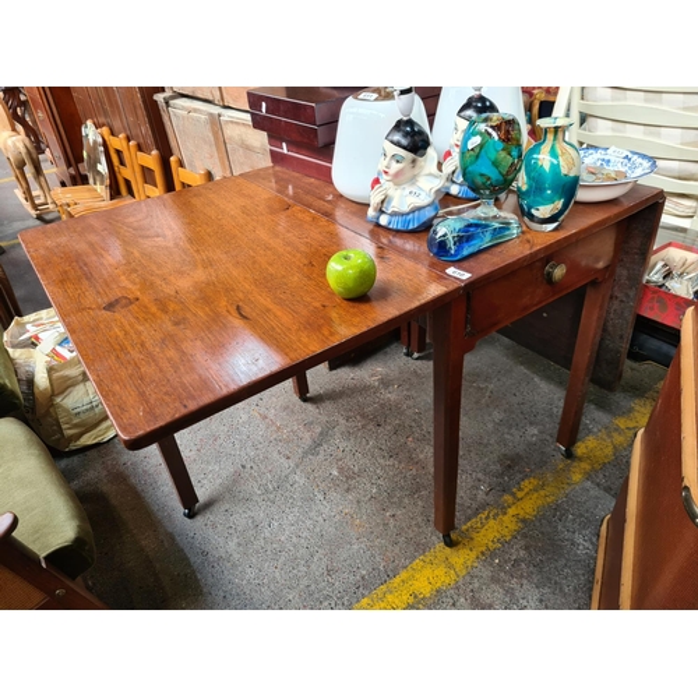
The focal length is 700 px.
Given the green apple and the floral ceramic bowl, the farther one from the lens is the floral ceramic bowl.
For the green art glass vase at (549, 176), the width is 9.0 cm.
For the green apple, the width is 6.9 cm.
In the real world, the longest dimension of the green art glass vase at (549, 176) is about 18.1 cm.
